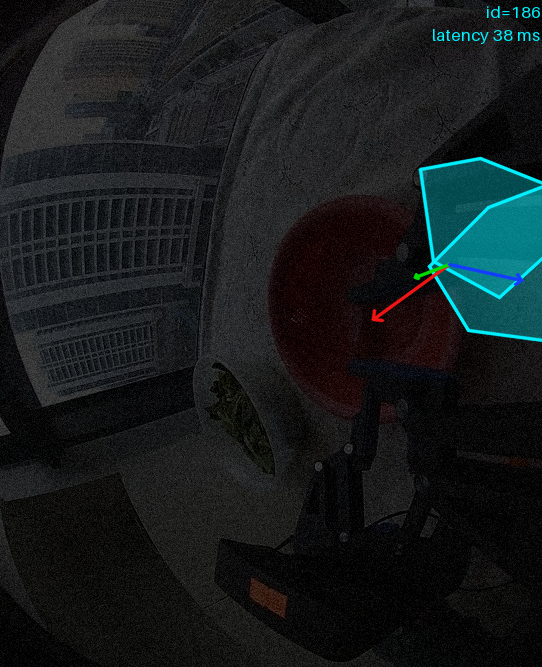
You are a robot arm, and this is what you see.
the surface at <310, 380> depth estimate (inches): 10.0
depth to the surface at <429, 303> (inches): 7.1
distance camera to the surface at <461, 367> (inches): 7.2
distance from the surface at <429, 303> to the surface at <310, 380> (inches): 5.3
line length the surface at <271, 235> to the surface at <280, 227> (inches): 0.8
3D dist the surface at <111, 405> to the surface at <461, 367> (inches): 28.1
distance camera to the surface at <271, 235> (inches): 12.8
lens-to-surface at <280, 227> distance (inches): 12.2
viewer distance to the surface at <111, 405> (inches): 20.6
